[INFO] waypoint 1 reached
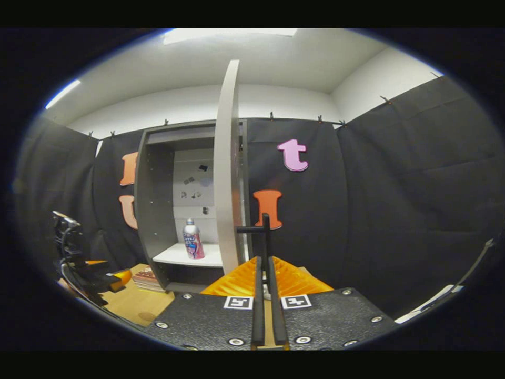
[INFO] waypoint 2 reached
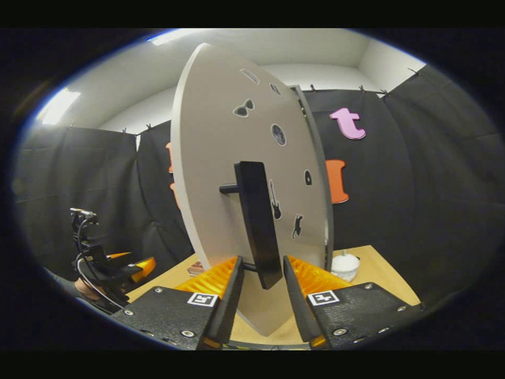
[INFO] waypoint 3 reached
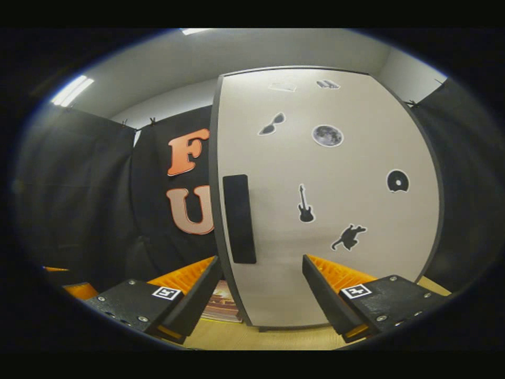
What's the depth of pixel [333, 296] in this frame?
64 millimetres
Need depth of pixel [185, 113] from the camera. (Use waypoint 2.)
117 millimetres
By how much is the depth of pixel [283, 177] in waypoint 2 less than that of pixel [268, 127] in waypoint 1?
783 millimetres
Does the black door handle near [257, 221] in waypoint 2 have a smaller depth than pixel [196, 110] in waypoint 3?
yes
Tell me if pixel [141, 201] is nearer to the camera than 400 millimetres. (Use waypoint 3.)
no
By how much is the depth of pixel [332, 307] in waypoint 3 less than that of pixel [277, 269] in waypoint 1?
56 millimetres
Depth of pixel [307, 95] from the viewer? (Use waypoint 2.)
810 millimetres
